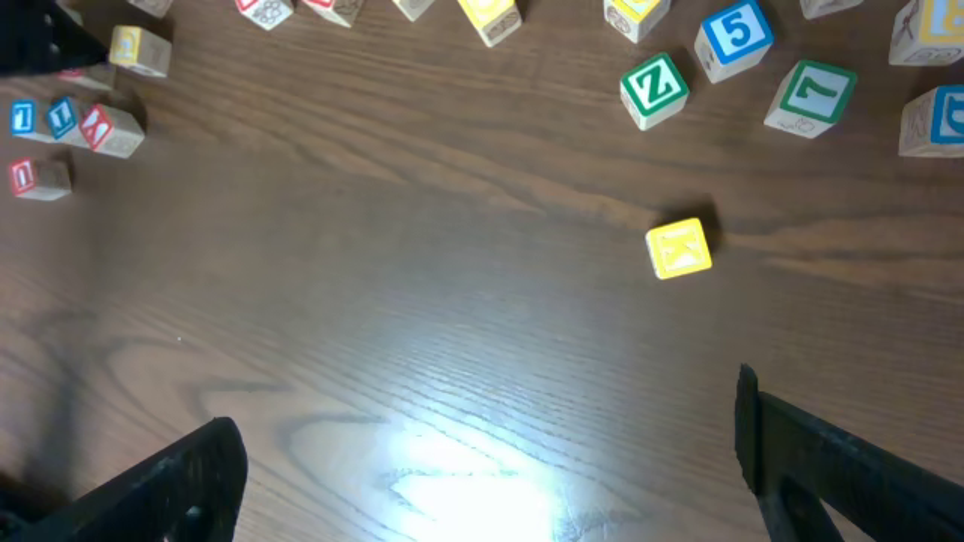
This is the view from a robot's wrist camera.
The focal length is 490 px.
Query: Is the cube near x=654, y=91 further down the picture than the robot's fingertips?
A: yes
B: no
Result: B
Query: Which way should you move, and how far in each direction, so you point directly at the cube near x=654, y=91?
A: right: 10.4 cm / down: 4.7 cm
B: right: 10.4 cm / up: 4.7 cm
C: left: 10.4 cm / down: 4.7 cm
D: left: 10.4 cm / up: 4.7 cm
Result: B
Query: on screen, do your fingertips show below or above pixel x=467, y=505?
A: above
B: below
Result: A
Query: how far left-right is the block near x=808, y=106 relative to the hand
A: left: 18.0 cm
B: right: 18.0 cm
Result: B
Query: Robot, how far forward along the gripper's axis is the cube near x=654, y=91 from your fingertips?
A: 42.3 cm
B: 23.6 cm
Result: B
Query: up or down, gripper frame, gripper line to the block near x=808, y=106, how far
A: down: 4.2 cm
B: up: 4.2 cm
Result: B
